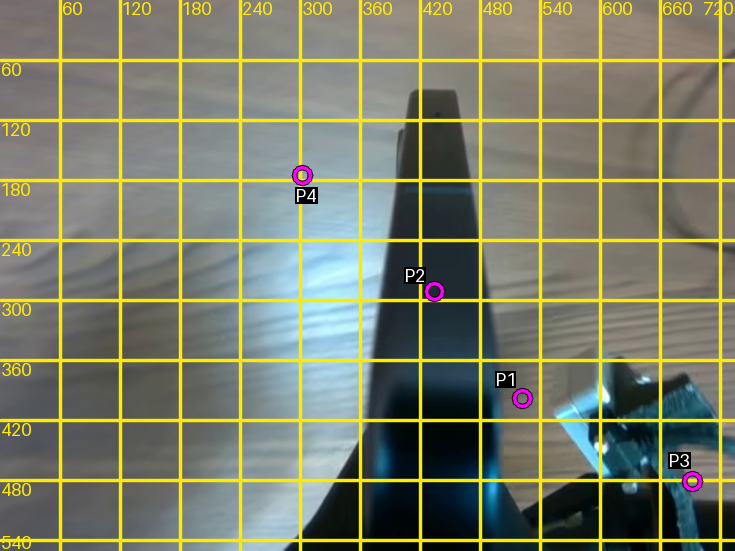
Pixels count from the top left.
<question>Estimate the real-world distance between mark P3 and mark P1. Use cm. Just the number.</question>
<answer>18.8</answer>
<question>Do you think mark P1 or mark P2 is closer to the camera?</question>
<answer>mark P2</answer>
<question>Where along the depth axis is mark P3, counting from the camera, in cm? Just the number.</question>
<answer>40.1</answer>
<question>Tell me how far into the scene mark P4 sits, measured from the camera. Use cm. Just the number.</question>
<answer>32.9</answer>
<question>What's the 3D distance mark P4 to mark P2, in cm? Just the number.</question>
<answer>27.7</answer>
